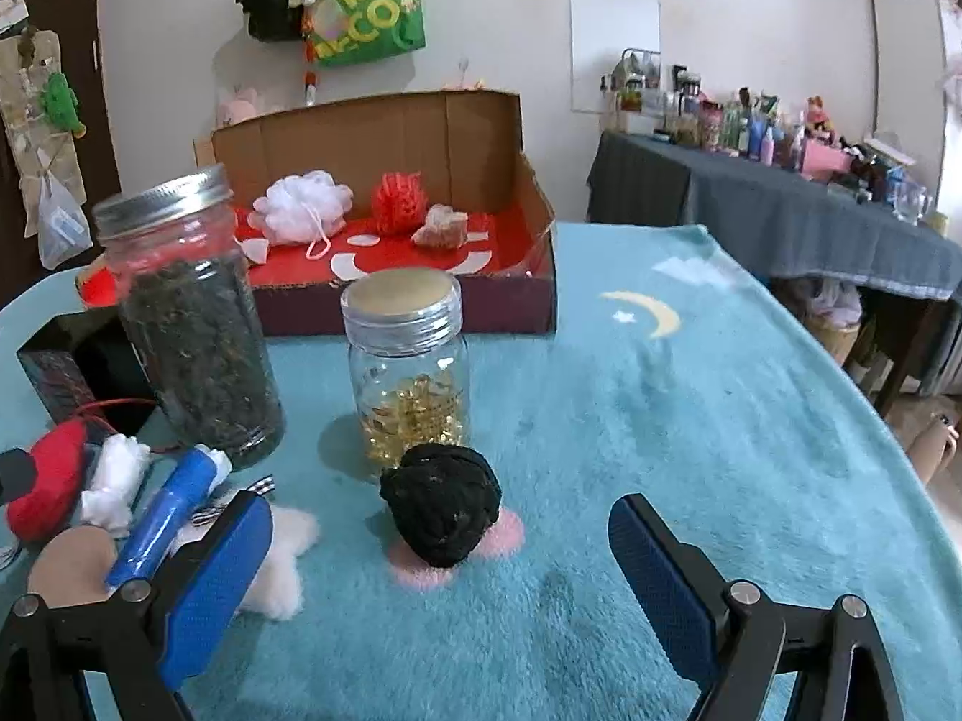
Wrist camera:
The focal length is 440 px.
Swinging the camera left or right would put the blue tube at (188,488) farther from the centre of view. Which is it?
right
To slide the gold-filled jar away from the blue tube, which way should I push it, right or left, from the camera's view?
right
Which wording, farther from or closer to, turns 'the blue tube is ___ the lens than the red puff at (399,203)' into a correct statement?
closer to
